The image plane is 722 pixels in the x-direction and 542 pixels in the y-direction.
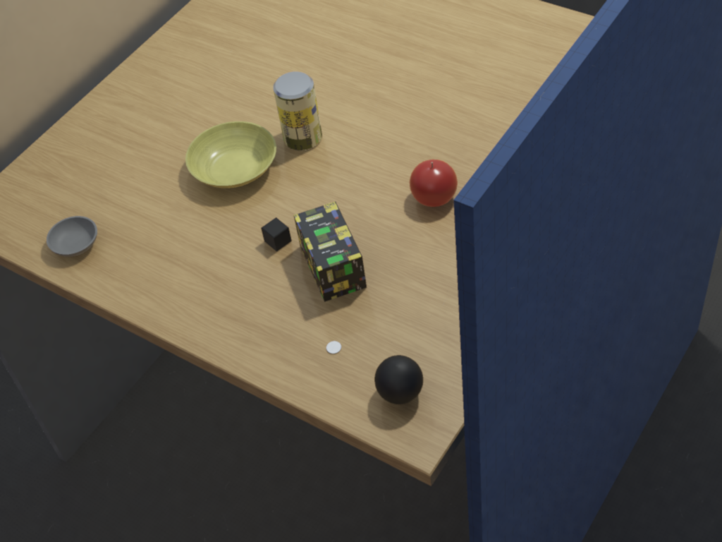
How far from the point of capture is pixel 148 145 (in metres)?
1.908

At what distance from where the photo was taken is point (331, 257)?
1.608 m

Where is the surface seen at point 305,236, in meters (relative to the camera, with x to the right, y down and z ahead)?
(-0.082, -0.050, 1.639)

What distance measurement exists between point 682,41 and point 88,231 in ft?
3.124

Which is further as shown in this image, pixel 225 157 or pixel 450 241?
pixel 225 157

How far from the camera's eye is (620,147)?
4.365 feet

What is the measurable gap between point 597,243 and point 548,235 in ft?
0.728

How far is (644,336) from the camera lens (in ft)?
6.358

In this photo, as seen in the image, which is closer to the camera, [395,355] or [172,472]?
[395,355]

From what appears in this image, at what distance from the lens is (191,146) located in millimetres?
1844

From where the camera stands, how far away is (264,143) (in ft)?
6.087

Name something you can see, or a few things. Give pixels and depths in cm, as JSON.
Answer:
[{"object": "ball", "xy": [398, 380], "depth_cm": 147.5}, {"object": "bowl", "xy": [72, 236], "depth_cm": 178.2}]

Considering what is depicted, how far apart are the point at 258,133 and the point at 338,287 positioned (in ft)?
1.208

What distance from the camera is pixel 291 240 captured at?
1.731 meters

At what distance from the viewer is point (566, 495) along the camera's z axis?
187.0 cm

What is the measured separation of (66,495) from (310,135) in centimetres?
103.5

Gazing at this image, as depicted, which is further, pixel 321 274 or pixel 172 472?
pixel 172 472

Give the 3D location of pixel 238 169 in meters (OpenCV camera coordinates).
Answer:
(-0.203, -0.169, 1.844)
